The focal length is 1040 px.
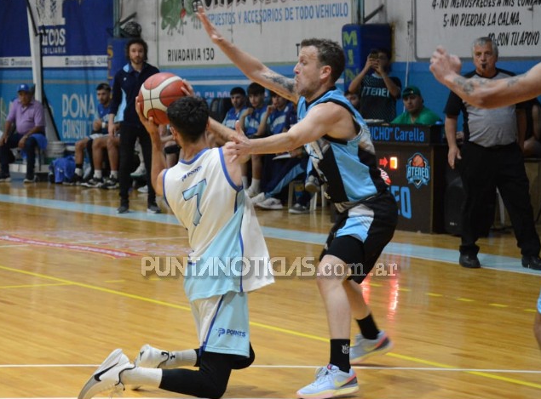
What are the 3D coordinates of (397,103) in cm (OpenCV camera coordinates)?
(183, -138, 1491)

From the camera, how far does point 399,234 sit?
12.5m

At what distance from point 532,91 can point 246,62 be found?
267 centimetres

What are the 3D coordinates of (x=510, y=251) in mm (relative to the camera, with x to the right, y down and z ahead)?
(2582, 559, 11144)

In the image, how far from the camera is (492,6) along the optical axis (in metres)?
13.6

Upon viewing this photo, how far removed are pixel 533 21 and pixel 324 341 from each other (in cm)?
762

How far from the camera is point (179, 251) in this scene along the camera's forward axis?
434 inches

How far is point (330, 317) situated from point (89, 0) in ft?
52.8

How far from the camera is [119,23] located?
19605 mm

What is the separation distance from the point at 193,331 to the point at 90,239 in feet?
16.4

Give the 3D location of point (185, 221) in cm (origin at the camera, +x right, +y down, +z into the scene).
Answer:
(-46, 12, 560)

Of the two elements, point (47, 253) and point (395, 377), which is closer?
point (395, 377)

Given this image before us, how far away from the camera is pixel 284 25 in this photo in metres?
16.6

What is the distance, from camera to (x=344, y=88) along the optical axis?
1546cm

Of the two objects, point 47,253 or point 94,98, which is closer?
point 47,253

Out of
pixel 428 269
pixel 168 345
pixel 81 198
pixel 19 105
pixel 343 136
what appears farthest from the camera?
pixel 19 105

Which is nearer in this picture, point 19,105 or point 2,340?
point 2,340

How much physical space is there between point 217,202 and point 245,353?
0.80 meters

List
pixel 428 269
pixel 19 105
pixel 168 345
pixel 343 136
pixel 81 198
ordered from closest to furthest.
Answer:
pixel 343 136 → pixel 168 345 → pixel 428 269 → pixel 81 198 → pixel 19 105

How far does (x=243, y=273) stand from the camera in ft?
17.7

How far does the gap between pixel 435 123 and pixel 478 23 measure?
194 cm

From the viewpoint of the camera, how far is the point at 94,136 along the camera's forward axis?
18277 mm

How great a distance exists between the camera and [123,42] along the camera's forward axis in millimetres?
18871
